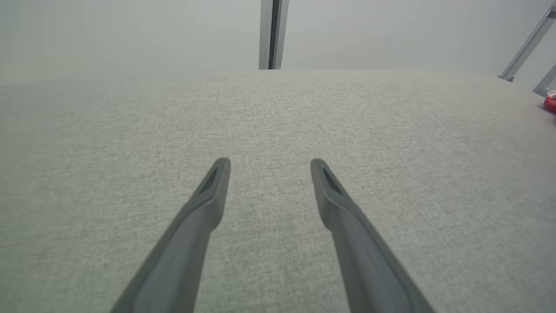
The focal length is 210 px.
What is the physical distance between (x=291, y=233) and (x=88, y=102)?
0.253m

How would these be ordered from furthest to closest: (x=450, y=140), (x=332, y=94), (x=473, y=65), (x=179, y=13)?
(x=473, y=65)
(x=179, y=13)
(x=332, y=94)
(x=450, y=140)

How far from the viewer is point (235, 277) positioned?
0.106 m

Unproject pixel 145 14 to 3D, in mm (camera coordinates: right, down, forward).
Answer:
(-296, -300, 464)

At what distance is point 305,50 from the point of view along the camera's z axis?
629 millimetres

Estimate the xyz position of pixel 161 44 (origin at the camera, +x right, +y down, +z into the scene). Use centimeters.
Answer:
(-28.4, -25.4, 51.3)

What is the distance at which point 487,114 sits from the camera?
0.258 metres

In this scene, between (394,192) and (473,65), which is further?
(473,65)

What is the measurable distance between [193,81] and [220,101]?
71 mm

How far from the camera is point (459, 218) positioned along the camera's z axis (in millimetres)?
143

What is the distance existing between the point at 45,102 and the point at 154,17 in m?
0.357

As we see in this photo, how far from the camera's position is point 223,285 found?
0.103m

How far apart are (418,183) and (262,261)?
0.429 ft

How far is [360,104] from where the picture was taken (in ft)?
0.810

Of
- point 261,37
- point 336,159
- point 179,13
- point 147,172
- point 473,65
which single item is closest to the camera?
point 147,172

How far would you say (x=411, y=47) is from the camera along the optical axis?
0.699 m

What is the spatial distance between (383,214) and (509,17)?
1.074m

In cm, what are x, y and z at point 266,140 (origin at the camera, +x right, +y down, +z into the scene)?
(-1.0, -0.7, 18.6)

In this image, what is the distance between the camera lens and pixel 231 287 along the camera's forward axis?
103mm

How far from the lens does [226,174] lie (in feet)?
0.308

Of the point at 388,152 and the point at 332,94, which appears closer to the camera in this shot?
the point at 388,152

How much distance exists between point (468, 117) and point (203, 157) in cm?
29.8

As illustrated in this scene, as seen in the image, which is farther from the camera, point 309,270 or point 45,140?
point 45,140
